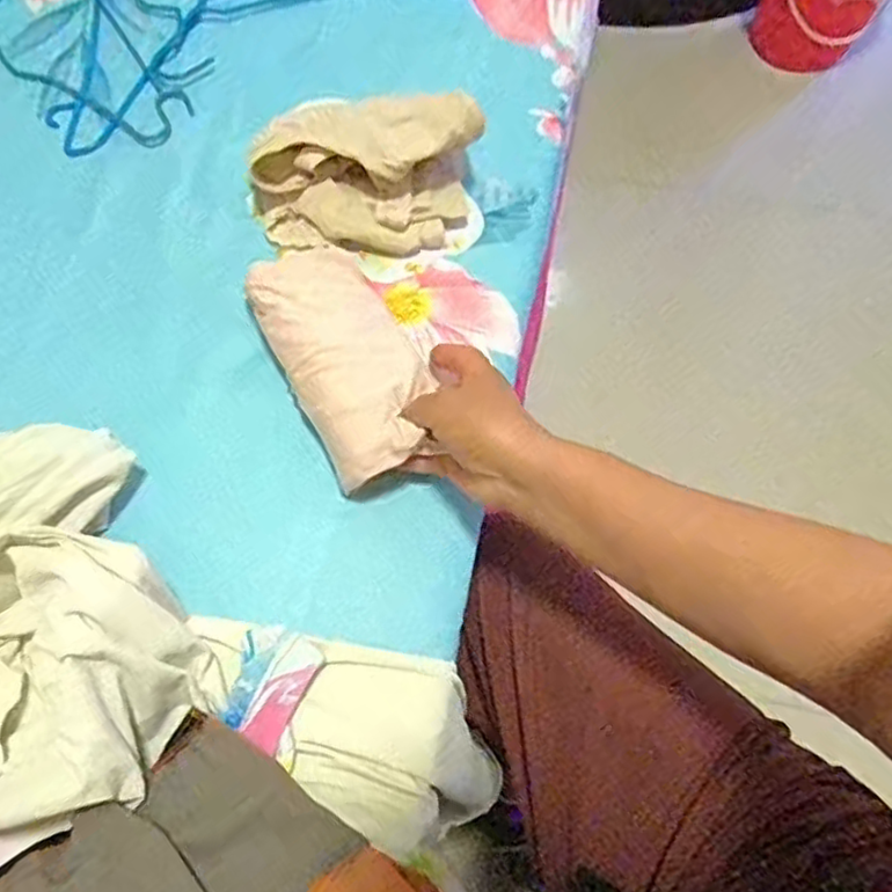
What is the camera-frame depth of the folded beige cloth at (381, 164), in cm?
56.0
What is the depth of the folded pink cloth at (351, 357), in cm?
50.1
